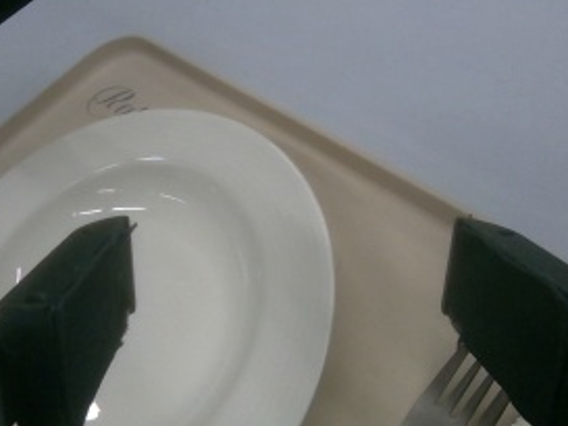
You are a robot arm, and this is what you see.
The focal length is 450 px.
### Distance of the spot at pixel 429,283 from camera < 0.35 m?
yes

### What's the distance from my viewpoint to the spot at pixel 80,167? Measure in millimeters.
238 mm

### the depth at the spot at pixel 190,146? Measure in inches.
9.0 in

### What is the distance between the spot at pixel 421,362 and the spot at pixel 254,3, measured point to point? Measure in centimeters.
27.1 cm

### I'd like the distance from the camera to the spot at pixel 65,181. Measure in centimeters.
23.7 cm

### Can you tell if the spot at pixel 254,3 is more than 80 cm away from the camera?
no

